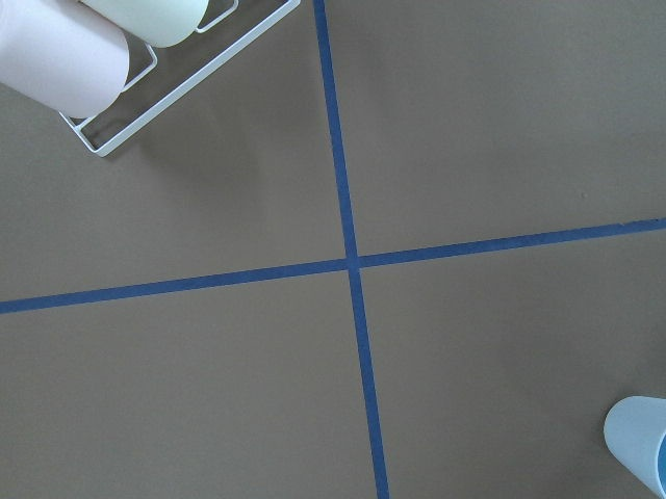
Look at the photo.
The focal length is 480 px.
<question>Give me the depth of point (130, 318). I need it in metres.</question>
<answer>0.413</answer>
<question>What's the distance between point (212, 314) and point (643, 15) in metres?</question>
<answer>0.464</answer>
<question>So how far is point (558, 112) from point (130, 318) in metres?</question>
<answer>0.411</answer>
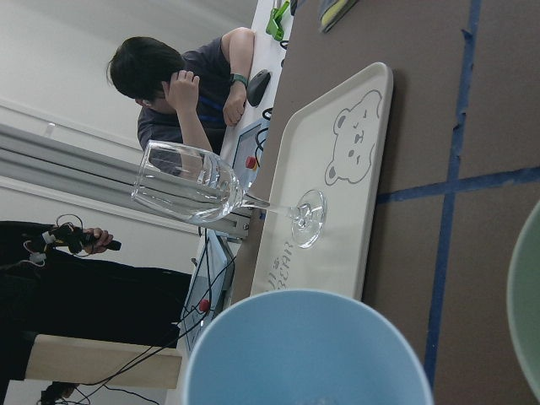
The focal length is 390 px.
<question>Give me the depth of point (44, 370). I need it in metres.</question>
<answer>1.015</answer>
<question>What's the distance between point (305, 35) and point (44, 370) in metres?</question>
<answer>1.027</answer>
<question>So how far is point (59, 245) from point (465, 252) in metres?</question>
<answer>1.126</answer>
